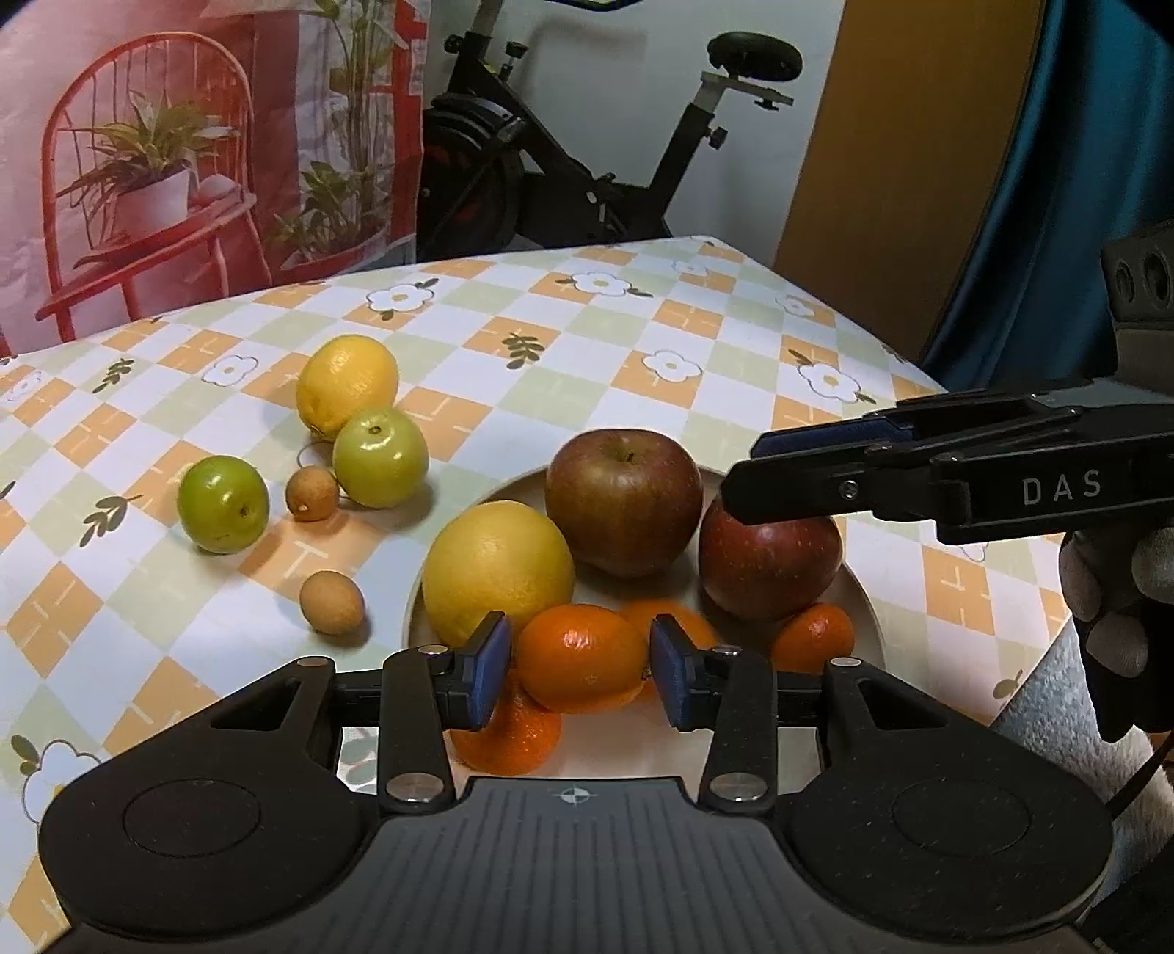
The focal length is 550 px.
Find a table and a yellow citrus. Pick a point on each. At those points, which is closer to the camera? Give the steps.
Table: at (660, 344), depth ≈ 40.5 cm
Yellow citrus: at (497, 563), depth ≈ 17.9 cm
Depths: 17.9 < 40.5
Answer: yellow citrus
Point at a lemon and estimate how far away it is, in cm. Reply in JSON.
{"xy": [346, 386], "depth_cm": 25.8}
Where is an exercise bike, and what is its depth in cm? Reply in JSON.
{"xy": [557, 147], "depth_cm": 109.7}
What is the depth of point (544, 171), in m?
1.134
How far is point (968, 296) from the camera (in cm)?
69.4
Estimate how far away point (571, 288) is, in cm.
45.9
